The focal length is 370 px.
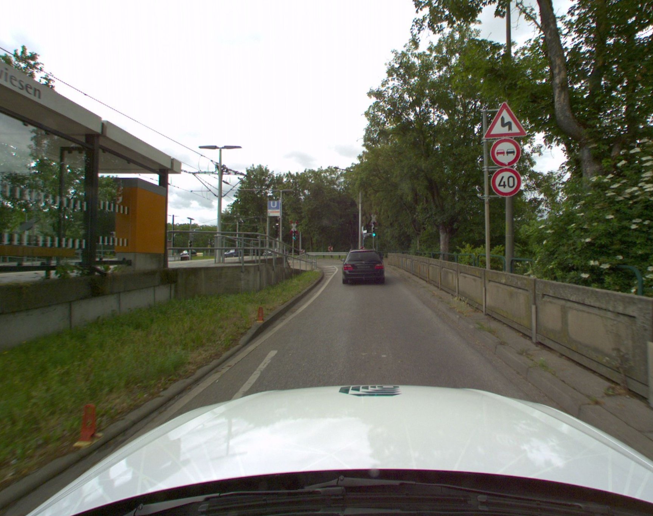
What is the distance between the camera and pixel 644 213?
6.65 meters

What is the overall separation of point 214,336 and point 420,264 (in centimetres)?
1093

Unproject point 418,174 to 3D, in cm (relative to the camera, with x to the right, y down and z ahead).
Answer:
(564, -501, 2163)

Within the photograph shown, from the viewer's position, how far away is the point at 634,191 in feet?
22.6

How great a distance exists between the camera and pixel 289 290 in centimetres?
1162

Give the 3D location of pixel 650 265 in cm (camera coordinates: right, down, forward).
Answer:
(622, 15, 643)

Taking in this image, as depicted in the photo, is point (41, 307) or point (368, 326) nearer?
point (41, 307)

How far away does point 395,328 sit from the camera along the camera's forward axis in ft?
22.3

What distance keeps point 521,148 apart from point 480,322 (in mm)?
3308

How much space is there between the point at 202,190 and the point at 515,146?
80.2ft

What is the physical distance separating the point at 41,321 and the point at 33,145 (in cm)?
401

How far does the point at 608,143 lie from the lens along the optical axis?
24.8 ft

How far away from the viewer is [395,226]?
37.0 metres

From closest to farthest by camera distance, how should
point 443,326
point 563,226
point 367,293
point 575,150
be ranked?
point 443,326
point 563,226
point 575,150
point 367,293

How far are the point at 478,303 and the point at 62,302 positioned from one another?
291 inches

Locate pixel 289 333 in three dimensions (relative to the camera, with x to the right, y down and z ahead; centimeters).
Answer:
(-63, 132, 672)

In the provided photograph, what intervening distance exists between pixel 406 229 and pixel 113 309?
29967mm

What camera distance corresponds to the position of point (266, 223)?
80.0m

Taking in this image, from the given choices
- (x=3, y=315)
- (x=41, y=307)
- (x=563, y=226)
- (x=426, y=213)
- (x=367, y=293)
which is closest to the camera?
(x=3, y=315)

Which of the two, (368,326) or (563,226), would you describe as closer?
(368,326)

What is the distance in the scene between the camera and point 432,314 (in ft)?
26.2

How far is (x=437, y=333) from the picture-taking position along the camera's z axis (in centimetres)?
630

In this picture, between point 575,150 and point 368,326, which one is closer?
point 368,326
